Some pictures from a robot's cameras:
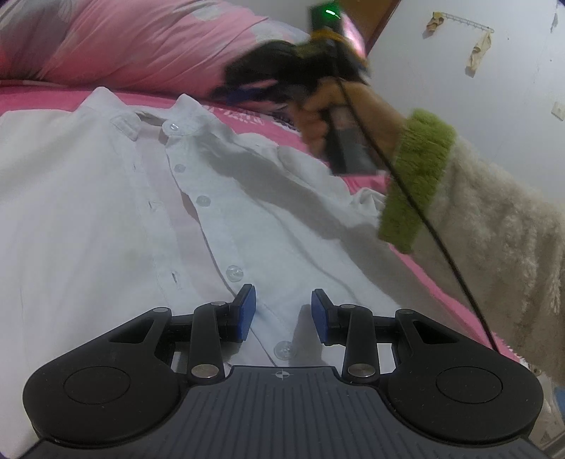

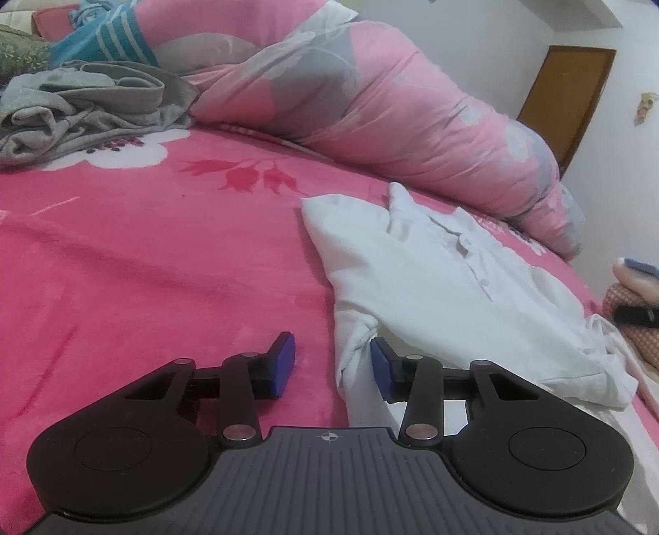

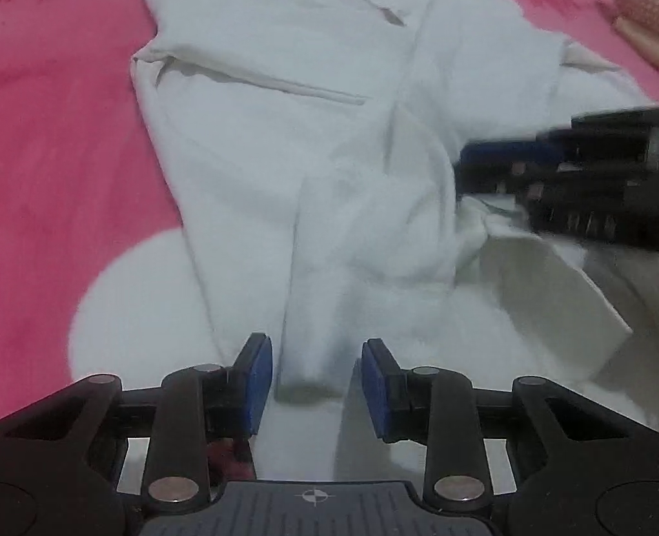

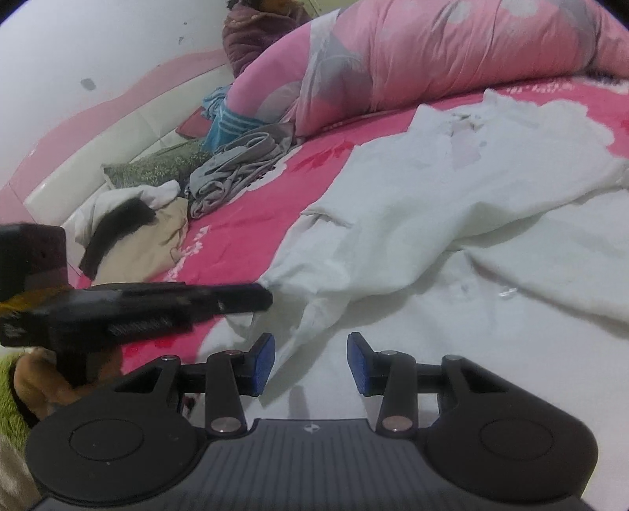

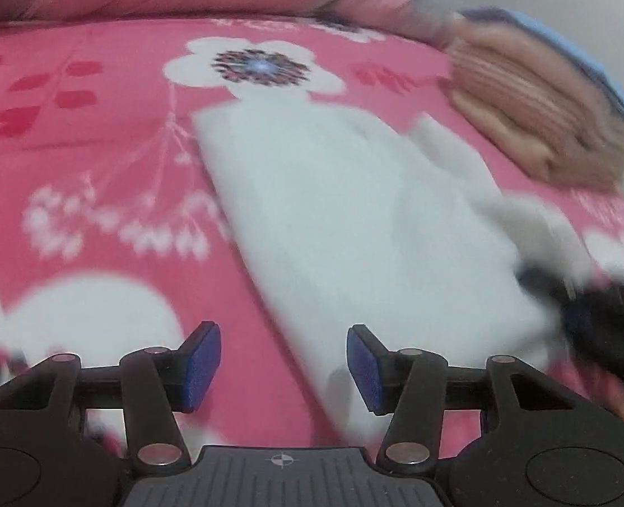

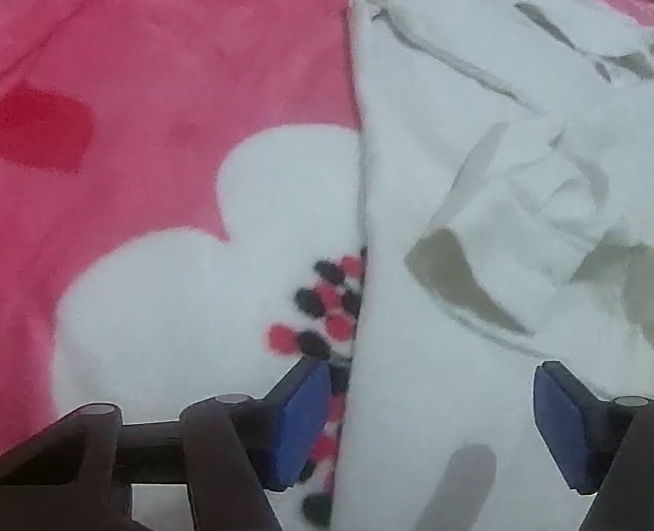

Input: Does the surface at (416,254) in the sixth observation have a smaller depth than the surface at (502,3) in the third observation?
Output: yes
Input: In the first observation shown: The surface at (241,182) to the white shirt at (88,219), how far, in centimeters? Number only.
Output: 15.9
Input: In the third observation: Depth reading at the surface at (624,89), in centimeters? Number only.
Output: 37.0
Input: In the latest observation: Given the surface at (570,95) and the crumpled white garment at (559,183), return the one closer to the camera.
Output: crumpled white garment at (559,183)
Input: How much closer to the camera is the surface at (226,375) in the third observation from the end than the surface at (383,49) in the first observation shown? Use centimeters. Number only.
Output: 142.3
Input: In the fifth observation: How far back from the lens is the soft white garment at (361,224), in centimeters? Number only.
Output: 26.6
